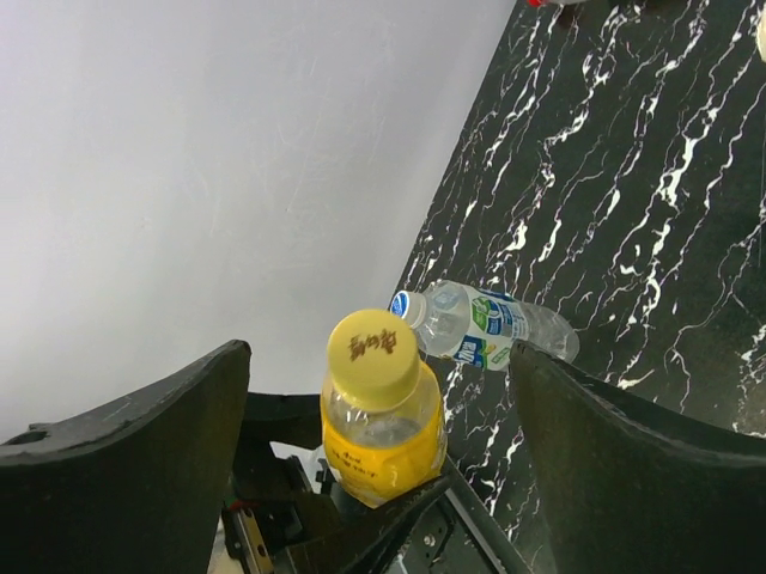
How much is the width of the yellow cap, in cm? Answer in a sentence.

It measures about 2.9 centimeters.

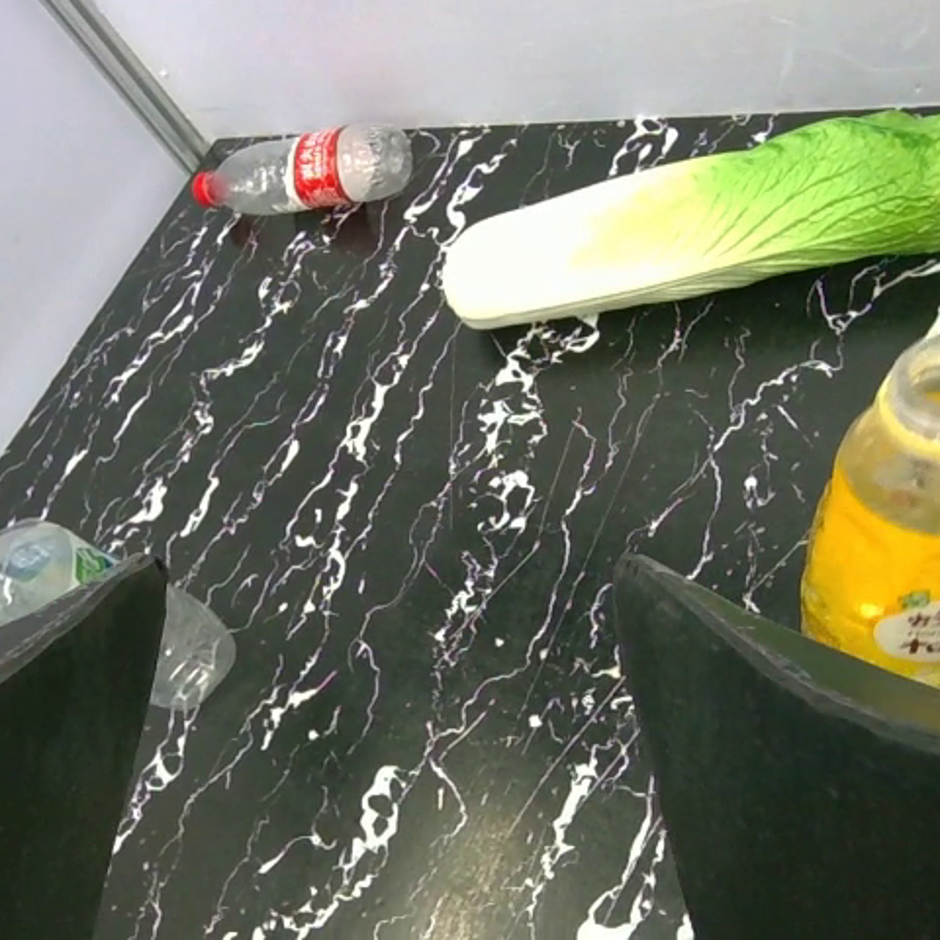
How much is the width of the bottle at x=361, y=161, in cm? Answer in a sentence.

It measures about 5.8 centimeters.

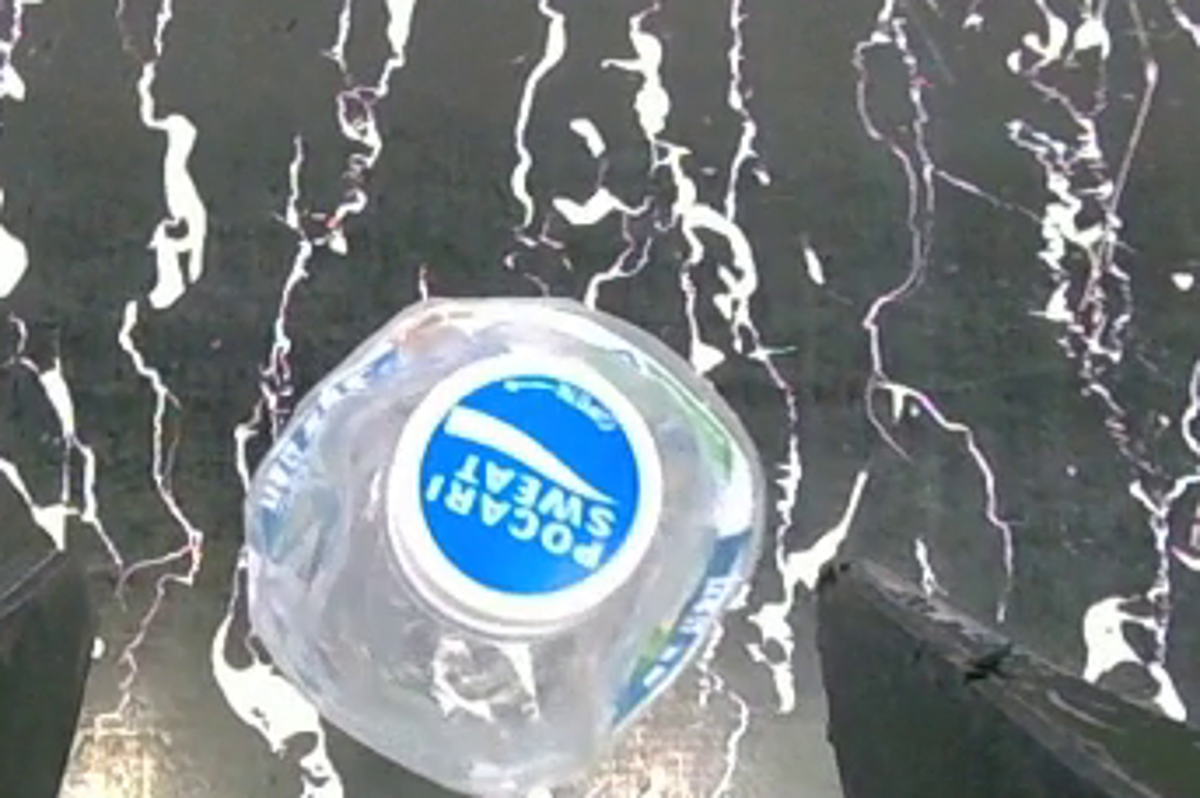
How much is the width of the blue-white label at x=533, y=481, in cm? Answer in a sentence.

It measures about 2.3 centimeters.

